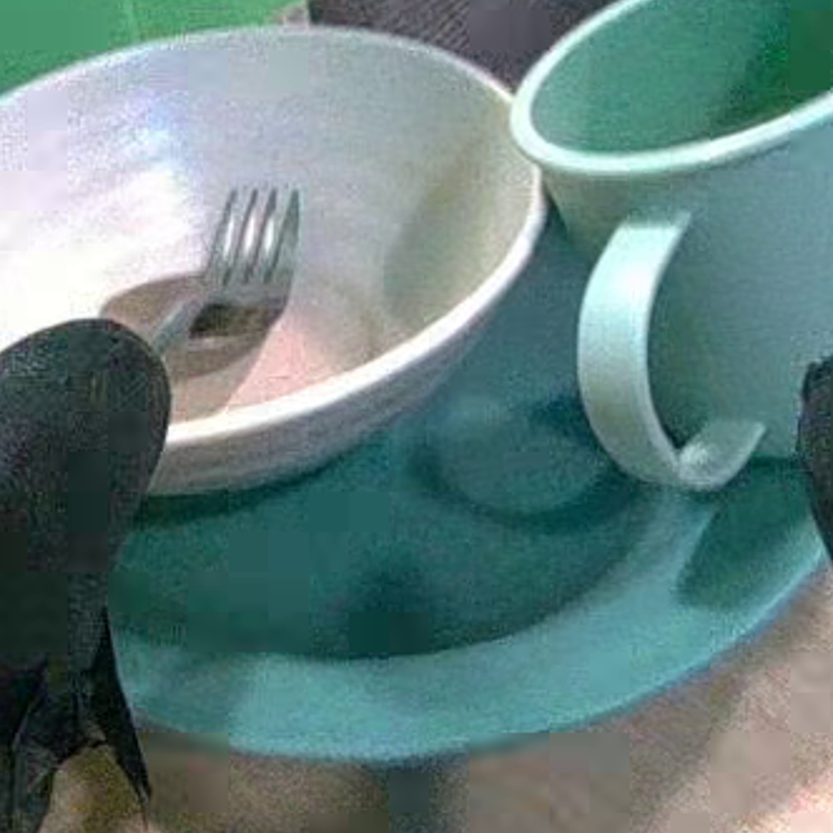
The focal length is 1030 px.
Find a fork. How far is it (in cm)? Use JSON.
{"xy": [242, 289], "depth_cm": 26.9}
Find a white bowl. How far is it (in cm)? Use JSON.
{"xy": [79, 191], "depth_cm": 27.1}
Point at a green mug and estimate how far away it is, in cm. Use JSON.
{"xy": [748, 277], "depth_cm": 17.4}
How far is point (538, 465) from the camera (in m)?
0.23
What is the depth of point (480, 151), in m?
0.24
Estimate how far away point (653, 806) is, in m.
0.18
